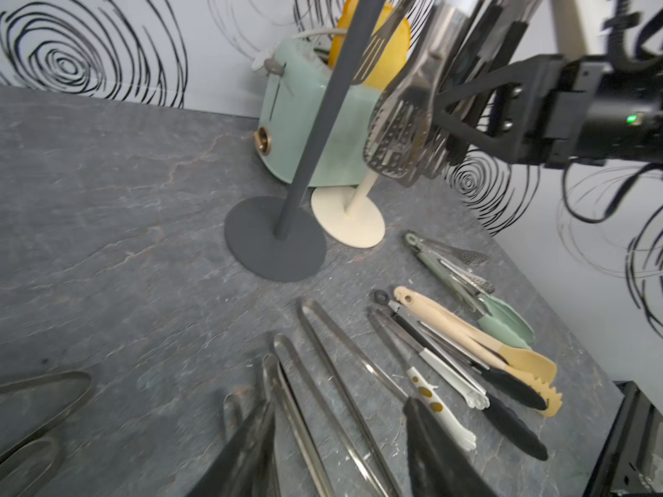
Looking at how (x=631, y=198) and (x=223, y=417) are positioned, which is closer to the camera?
(x=223, y=417)

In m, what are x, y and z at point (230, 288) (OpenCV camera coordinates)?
(-0.114, 0.042, 0.315)

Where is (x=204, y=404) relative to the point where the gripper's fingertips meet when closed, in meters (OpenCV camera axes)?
(-0.113, 0.076, 0.148)

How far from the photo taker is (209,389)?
251 millimetres

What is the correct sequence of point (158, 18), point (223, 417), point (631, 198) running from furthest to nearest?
point (631, 198) > point (158, 18) > point (223, 417)

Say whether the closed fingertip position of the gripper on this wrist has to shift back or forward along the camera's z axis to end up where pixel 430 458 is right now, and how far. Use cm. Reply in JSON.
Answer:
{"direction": "back", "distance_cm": 2.7}

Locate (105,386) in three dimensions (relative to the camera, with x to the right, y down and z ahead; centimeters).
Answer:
(-18.0, 10.3, 22.4)

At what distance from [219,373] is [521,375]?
391 millimetres

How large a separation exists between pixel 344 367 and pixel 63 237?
1.022 feet

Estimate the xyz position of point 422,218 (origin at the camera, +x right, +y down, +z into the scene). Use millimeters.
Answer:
(188, -59, 573)

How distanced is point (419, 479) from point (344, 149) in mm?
407

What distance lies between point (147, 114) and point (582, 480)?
0.771 metres

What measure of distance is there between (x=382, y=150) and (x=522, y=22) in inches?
6.35

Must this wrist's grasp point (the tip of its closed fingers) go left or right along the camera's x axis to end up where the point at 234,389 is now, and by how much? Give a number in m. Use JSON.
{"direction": "left", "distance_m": 0.092}

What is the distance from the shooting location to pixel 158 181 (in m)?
0.361

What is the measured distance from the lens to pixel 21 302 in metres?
0.235

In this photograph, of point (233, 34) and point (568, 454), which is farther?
point (233, 34)

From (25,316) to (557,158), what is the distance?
0.423 metres

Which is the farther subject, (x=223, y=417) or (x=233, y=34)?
(x=233, y=34)

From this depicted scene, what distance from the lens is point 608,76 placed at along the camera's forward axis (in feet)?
0.624

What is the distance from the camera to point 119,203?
0.322m

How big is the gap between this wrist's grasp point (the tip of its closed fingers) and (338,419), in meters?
0.214

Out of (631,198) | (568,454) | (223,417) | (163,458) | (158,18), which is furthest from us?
(631,198)

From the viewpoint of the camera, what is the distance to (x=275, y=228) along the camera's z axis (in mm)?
377

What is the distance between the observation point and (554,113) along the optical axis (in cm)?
18.2

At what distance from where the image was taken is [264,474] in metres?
0.083

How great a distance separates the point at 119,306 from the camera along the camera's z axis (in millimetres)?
261
